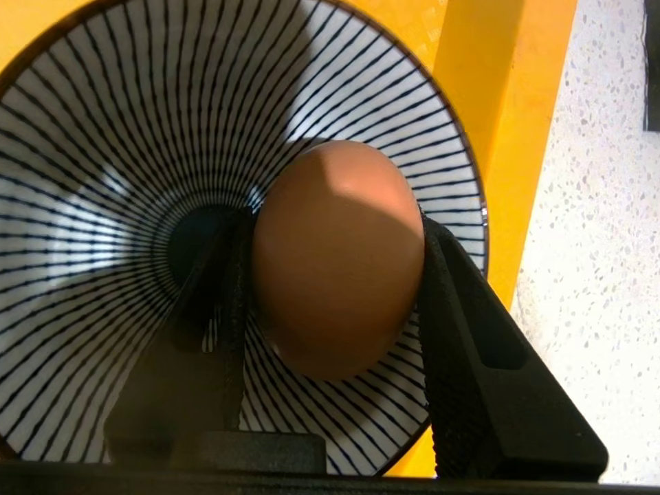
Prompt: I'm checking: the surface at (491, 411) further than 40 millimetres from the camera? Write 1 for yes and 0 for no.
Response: 1

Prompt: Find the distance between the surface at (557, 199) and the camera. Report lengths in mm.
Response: About 219 millimetres

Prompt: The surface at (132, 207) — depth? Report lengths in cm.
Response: About 11.7 centimetres

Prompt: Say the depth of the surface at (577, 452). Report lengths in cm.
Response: About 7.2 centimetres

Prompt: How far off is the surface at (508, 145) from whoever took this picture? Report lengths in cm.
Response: About 16.3 centimetres

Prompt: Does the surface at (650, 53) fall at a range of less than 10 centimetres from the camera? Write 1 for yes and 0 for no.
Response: 0

